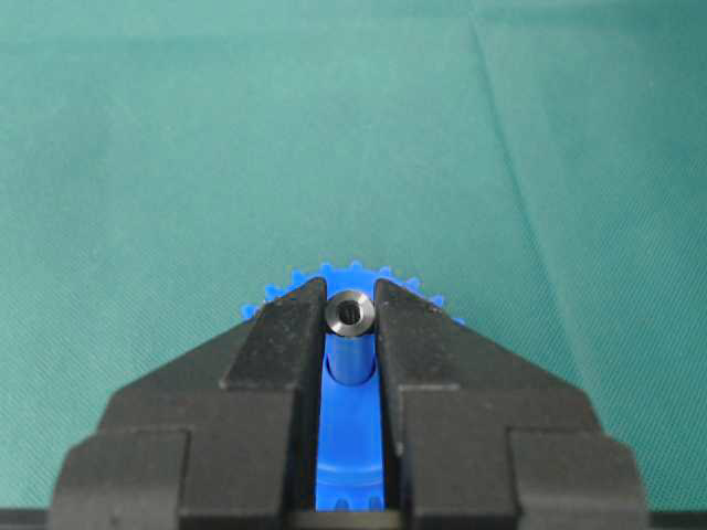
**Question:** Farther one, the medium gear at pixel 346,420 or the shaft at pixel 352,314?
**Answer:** medium gear

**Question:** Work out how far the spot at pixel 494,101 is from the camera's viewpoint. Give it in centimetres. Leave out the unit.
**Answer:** 29.8

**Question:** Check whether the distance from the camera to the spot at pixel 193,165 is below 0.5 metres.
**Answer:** Yes.

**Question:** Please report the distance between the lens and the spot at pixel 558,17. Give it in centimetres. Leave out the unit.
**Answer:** 32.4

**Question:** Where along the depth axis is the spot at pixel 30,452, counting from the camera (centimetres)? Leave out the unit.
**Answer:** 22.2

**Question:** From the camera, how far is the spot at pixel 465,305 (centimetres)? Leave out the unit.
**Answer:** 25.2

